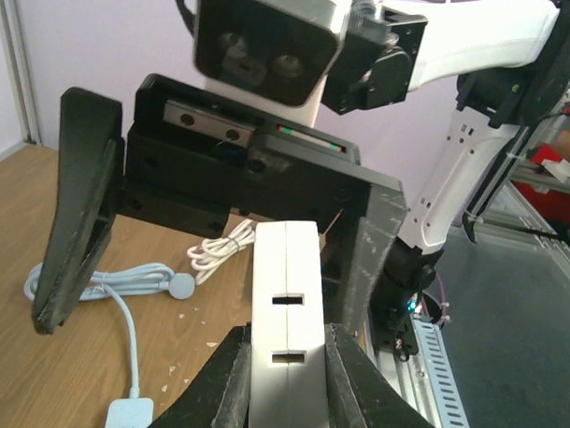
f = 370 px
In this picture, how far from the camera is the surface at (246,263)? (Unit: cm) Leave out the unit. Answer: 62.3
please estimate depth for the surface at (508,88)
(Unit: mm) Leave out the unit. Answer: 373
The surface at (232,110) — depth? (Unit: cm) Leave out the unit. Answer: 15.9
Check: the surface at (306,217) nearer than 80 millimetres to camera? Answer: No.
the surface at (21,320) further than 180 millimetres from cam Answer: Yes.
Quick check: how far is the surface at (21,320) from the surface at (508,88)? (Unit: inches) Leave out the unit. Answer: 24.5
